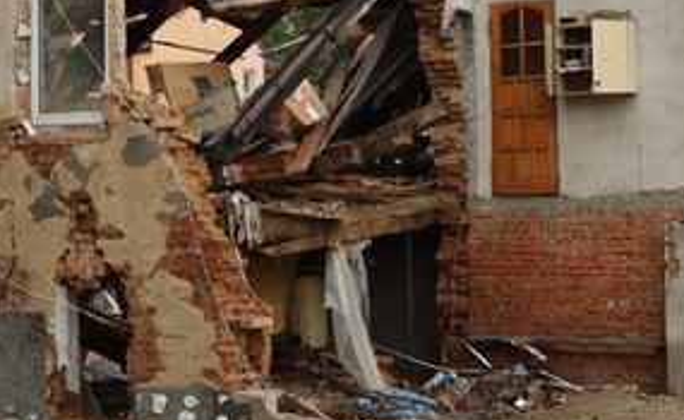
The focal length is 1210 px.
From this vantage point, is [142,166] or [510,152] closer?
[142,166]

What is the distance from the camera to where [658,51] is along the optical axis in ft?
42.8

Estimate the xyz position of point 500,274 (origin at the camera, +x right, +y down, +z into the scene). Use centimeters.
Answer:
(184, 75, 1400)

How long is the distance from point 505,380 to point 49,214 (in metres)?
5.13

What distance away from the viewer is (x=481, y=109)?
46.3 ft

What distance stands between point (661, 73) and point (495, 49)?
1987mm

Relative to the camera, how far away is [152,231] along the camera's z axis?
1096cm

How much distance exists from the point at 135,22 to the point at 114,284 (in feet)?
10.8

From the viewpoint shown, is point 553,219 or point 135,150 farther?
point 553,219

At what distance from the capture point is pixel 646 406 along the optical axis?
477 inches

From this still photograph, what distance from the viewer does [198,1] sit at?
13.2 m

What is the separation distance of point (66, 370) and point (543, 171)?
5.62 m

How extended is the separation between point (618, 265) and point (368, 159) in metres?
3.11

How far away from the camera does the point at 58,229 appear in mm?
11567

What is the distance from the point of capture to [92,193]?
1132cm

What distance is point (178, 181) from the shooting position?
10811 mm

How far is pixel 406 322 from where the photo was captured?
14.9 metres

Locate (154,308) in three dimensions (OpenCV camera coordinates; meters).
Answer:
(-1.65, 0.87, 11.01)

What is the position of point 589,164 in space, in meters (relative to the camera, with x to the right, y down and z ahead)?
(2.78, -0.51, 13.48)

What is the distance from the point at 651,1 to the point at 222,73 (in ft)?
16.0

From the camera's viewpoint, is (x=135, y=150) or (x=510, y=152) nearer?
(x=135, y=150)
